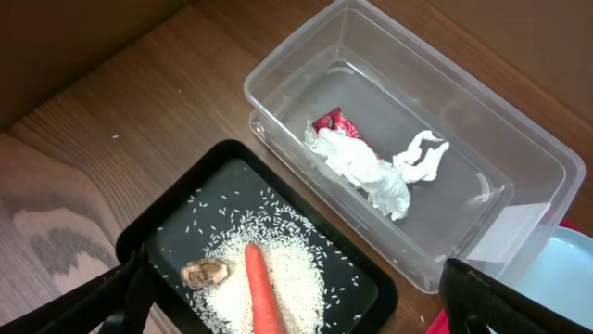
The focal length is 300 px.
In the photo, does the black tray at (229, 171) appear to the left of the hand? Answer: Yes.
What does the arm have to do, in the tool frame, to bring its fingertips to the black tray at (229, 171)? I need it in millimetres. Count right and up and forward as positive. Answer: -88, -104, 279
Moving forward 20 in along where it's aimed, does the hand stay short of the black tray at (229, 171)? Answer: No.
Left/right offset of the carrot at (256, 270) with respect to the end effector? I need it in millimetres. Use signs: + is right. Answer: -45
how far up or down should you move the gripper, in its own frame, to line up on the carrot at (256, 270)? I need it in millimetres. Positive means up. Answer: -179
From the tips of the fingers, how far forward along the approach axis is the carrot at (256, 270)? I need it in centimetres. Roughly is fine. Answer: 18
